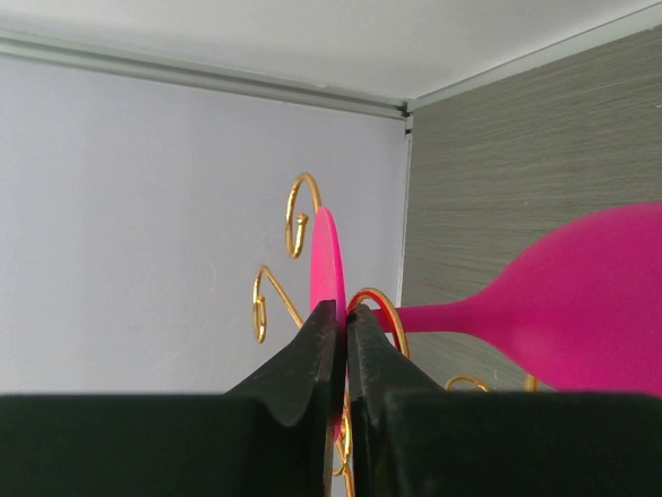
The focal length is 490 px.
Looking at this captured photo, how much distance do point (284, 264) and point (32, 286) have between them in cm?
36.8

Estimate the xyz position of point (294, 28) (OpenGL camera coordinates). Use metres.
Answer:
(-0.041, 0.255, -0.569)

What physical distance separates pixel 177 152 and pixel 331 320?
2.285 feet

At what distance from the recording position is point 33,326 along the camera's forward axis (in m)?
0.707

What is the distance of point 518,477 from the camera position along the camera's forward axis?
0.029m

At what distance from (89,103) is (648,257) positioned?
29.22 inches

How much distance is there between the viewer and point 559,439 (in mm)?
31

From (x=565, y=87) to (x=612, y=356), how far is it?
1.469 ft

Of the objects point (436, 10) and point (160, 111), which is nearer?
point (436, 10)

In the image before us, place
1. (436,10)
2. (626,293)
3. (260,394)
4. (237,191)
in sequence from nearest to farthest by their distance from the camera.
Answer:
(260,394), (626,293), (436,10), (237,191)

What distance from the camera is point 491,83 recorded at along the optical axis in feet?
2.047

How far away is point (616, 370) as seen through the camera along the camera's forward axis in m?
0.147

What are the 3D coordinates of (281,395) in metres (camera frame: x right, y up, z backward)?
(-0.008, -0.023, -0.076)

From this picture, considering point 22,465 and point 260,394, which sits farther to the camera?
point 260,394

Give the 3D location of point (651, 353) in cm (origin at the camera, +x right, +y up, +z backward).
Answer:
(9.8, -3.2, -14.4)

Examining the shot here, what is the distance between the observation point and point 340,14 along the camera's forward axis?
0.517 meters

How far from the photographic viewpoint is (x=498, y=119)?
0.608 meters

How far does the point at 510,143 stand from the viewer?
0.586 m

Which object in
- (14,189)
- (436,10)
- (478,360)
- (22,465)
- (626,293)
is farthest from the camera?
(14,189)

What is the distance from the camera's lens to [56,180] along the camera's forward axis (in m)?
0.701

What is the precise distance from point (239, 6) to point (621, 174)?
0.421 metres

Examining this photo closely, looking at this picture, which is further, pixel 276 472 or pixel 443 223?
pixel 443 223

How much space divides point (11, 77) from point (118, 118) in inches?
5.40
